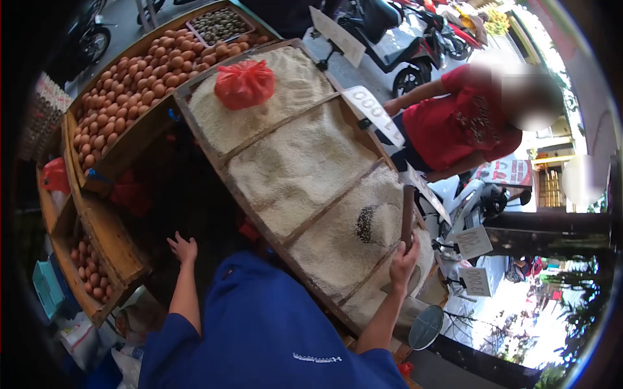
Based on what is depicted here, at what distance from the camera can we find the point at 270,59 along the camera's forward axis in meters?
0.55

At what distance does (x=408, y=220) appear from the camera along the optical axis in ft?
1.63

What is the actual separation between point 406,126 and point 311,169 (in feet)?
1.93

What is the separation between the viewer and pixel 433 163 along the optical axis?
94.1cm

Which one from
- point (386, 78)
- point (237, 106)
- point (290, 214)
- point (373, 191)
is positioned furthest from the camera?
point (386, 78)

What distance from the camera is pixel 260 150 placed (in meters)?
0.57

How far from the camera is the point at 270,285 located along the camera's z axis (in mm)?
422

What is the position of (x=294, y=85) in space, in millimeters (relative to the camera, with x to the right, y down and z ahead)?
(-82, -396, 590)

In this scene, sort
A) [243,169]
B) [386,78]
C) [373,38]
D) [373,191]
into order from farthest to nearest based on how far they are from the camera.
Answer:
[386,78] → [373,38] → [373,191] → [243,169]

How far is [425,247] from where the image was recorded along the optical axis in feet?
2.41

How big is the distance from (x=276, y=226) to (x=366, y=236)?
27.6 cm

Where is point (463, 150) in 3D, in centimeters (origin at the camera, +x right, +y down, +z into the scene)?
(66.5, -23.6, 72.3)

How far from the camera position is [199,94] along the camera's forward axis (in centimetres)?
46.6

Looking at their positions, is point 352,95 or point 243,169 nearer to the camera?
point 352,95

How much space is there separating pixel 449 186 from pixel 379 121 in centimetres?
96.6

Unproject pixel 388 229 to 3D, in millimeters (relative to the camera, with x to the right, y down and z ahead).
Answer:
(215, 85, 587)

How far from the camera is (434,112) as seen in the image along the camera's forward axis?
72.8cm

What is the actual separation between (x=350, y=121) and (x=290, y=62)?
320 mm

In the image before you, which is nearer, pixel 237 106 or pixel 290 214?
pixel 237 106

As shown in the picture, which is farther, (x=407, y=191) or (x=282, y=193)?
(x=282, y=193)

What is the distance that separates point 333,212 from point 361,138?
0.32m

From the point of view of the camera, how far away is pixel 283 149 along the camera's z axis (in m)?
0.59

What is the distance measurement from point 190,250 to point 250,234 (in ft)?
0.74
